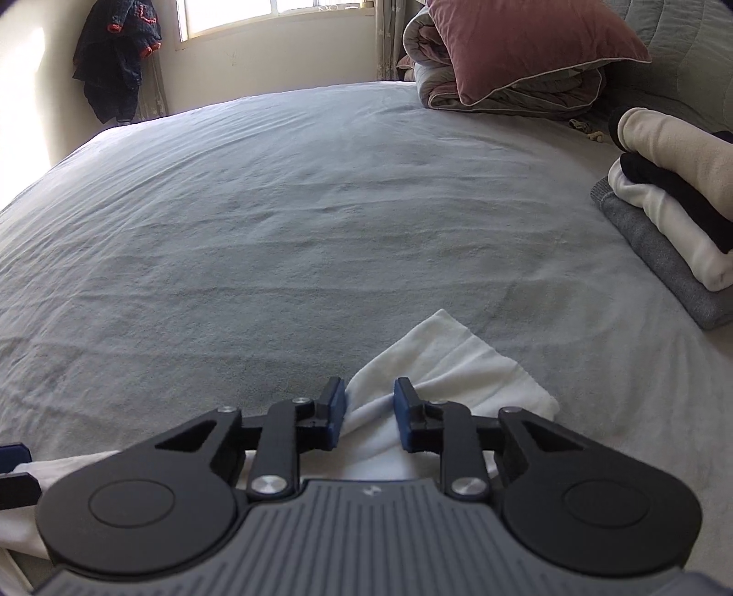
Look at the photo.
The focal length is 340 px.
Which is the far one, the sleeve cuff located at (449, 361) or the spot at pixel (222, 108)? The spot at pixel (222, 108) is more distant.
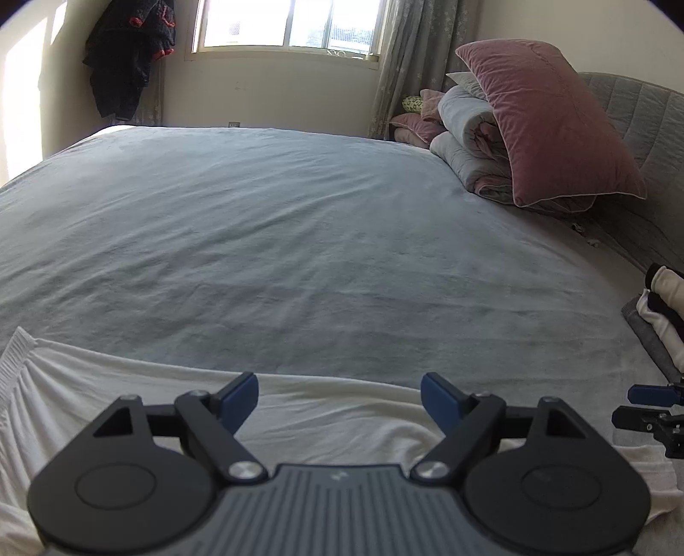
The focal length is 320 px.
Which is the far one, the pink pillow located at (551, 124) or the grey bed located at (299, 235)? The pink pillow is more distant.
